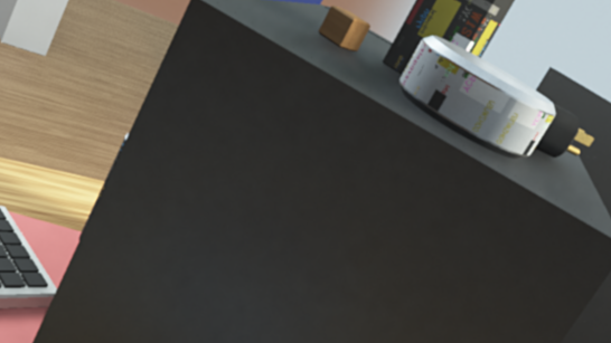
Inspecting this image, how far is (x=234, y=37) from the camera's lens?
1.195ft

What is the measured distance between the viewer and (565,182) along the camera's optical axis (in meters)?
0.416

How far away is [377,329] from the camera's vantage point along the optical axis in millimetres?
374

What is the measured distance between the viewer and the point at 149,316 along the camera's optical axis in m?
0.407

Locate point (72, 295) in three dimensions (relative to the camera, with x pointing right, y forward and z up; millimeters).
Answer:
(-127, 417, -68)

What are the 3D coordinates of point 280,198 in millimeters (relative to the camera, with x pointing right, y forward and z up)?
(-12, 374, -13)

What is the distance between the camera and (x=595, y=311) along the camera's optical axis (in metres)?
0.953

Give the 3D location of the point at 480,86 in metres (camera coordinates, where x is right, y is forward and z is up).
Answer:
(0.089, 0.374, 0.043)

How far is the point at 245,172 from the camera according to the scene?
1.235 feet

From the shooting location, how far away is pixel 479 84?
1.228ft

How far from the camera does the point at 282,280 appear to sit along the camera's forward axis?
0.383 meters

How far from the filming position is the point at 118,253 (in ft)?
1.327
